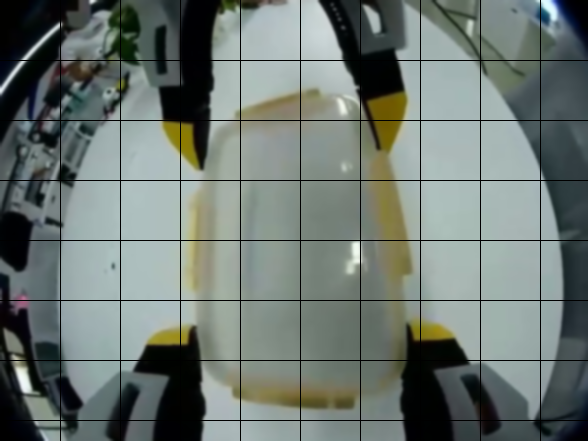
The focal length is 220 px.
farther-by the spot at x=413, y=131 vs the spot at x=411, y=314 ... 4 cm
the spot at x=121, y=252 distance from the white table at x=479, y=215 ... 43 cm
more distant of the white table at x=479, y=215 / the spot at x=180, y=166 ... The spot at x=180, y=166
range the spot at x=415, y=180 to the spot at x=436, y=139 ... 5 cm
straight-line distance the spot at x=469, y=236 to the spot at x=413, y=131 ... 11 cm
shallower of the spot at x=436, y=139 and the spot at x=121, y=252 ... The spot at x=436, y=139
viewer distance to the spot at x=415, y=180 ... 16 cm
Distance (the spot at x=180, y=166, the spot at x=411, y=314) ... 29 cm
